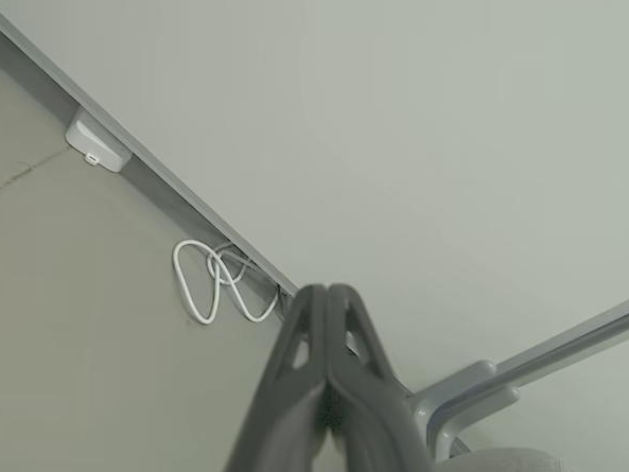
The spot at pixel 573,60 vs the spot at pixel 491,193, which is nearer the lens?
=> the spot at pixel 573,60
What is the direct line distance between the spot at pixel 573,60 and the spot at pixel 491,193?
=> around 19.8 cm
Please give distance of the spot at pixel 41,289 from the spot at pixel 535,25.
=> around 66.8 cm
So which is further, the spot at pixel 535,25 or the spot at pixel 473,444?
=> the spot at pixel 473,444
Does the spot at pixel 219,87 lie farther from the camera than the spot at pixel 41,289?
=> yes
